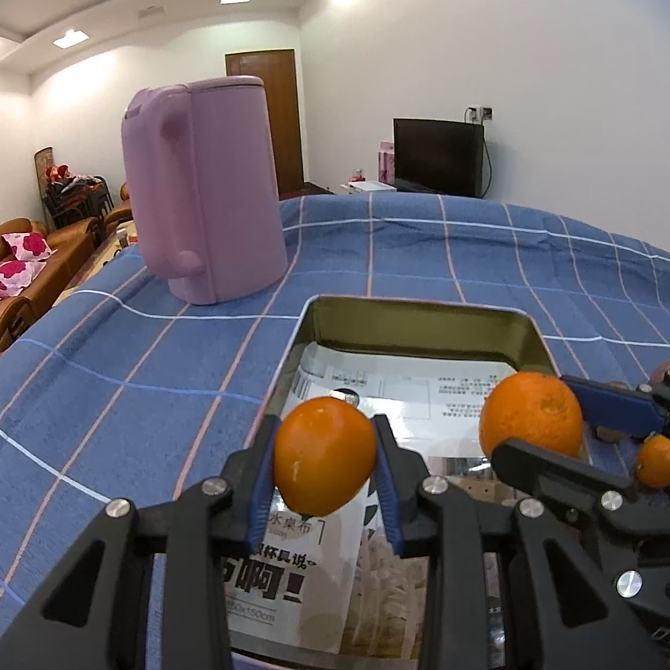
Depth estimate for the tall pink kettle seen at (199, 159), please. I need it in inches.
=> 8.9 in, roughly.
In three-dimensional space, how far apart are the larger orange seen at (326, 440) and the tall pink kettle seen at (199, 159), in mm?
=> The distance is about 248 mm.
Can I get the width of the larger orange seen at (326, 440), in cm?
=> I'd say 3.2 cm.
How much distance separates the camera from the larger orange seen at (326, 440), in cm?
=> Close to 9.3 cm.
